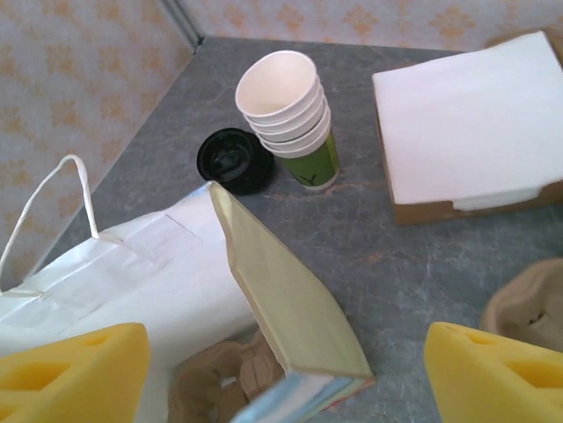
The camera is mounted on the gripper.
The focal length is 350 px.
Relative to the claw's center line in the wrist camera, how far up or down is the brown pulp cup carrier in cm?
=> 28.5 centimetres down
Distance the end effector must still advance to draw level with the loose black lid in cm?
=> 41.2 centimetres
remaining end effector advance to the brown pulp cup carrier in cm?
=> 20.0 centimetres
